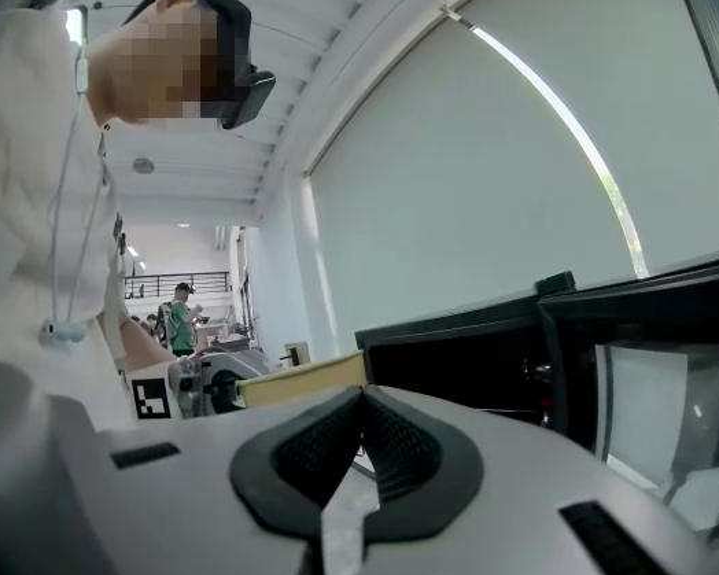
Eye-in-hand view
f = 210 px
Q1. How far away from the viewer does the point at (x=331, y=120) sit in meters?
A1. 1.41m

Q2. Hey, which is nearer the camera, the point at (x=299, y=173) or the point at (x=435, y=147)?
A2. the point at (x=435, y=147)

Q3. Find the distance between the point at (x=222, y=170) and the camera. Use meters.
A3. 2.03m

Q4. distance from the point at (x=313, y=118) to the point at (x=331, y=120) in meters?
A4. 0.17m

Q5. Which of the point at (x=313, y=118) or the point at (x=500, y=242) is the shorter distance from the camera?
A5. the point at (x=500, y=242)

